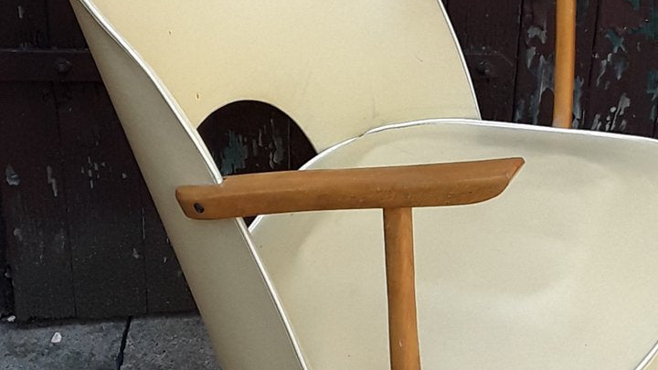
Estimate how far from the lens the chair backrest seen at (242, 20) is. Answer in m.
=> It's about 1.7 meters away.
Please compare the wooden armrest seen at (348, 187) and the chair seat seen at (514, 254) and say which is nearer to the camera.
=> The wooden armrest is the nearer one.
